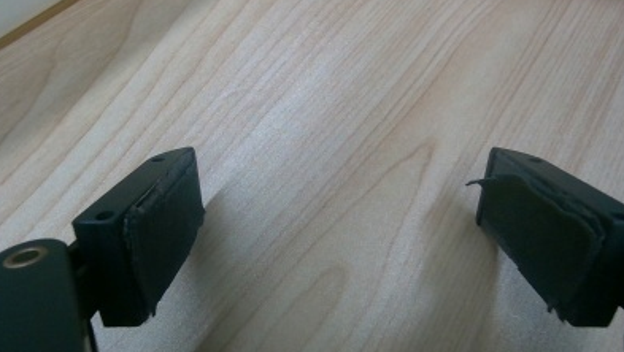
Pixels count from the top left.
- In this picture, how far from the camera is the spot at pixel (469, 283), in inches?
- about 3.7 in
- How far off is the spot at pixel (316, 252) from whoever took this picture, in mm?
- about 97 mm
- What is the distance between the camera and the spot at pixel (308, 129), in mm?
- about 113 mm
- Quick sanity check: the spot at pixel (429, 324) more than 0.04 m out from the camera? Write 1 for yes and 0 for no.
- 1
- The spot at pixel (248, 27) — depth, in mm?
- about 132 mm
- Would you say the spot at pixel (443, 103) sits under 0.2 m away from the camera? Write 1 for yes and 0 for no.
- 1
